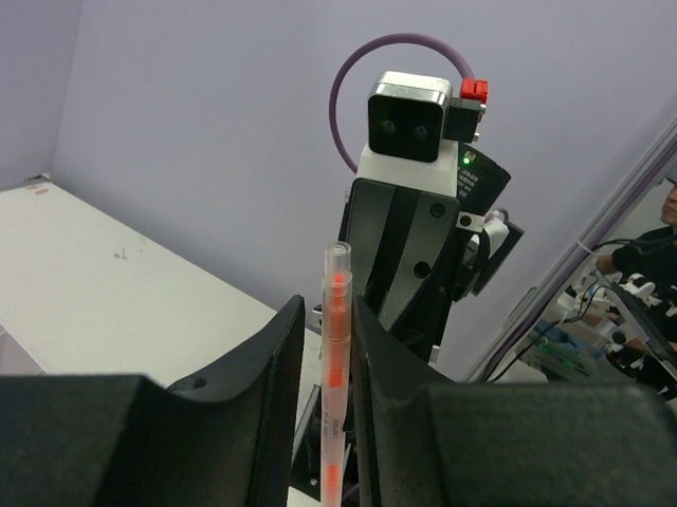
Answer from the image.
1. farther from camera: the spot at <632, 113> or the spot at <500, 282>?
spot at <500, 282>
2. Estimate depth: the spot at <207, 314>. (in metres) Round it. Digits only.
0.76
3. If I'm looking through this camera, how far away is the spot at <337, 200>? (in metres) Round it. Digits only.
0.80
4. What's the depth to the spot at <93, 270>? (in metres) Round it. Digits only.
0.72
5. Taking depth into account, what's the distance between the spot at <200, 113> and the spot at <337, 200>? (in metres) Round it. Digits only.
0.32
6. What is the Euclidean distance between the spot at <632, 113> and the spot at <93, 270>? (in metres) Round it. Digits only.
0.93
